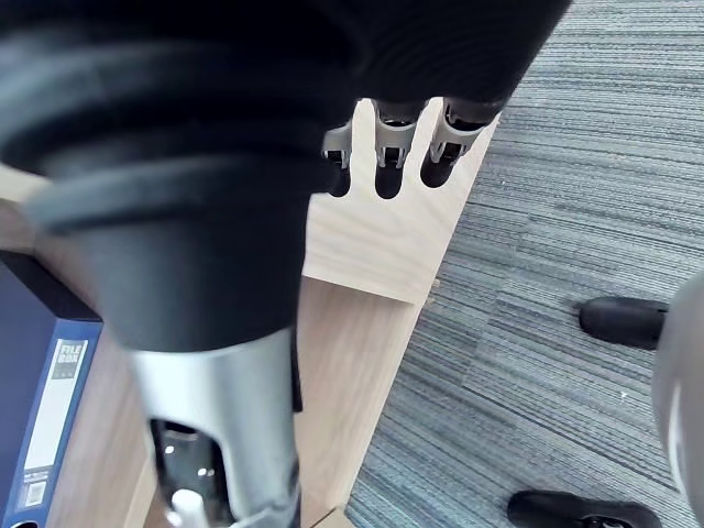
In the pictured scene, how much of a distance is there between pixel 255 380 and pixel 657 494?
0.63 m

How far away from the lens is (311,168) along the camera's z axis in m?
0.06

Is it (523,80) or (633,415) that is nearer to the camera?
(633,415)

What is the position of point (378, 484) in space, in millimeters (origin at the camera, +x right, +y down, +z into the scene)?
(66, 386, 616)

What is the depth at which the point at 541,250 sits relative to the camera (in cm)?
54.5

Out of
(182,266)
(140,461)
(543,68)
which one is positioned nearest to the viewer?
(182,266)

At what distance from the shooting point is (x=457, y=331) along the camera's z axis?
1.939 ft

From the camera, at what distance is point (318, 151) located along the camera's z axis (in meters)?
0.06

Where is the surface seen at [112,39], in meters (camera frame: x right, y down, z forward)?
(-0.029, -0.030, 0.041)

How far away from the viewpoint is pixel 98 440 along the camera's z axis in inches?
11.38

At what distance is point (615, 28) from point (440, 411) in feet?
2.36

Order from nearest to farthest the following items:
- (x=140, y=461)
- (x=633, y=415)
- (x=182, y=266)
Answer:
1. (x=182, y=266)
2. (x=140, y=461)
3. (x=633, y=415)

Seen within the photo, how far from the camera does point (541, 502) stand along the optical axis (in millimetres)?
477

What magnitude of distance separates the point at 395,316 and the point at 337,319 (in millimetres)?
120

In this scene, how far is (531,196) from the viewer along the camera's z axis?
1.852ft

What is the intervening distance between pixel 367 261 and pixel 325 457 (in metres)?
0.40

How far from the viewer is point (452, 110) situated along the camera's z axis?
10.9 centimetres

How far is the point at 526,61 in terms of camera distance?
77mm

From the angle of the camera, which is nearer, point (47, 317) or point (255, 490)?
point (255, 490)

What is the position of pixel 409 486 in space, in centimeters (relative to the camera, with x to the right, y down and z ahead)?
(11.8, 37.3, 58.9)

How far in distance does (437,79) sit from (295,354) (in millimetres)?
70

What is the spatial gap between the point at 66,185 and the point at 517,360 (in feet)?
1.98

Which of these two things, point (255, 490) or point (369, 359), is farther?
point (369, 359)
